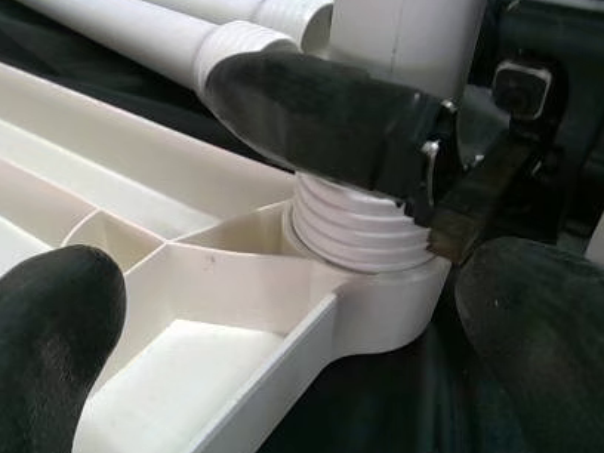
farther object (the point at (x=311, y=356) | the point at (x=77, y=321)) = the point at (x=311, y=356)
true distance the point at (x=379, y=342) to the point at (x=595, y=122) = 3.4 in
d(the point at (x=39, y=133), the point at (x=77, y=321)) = 8.4 in
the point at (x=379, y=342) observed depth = 7.2 in
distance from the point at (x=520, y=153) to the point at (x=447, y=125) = 0.8 in
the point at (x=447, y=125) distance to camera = 5.3 in
